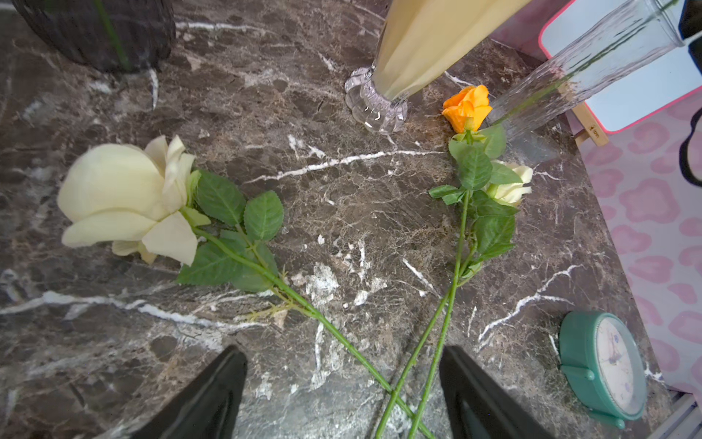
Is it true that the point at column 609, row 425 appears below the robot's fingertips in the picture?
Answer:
Yes.
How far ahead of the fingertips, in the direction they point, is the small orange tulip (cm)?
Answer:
31.2 cm along the approach axis.
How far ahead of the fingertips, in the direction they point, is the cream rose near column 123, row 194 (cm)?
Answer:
8.2 cm along the approach axis.
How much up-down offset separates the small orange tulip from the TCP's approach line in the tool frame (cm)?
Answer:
Go 6.7 cm up.
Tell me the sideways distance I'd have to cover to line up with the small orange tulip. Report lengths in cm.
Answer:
Around 17.7 cm right.
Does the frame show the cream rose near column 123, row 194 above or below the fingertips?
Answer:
In the frame, the cream rose near column 123, row 194 is above the fingertips.
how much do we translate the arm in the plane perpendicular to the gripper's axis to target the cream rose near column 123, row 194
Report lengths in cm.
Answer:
Move 13.8 cm left and 3.1 cm up.
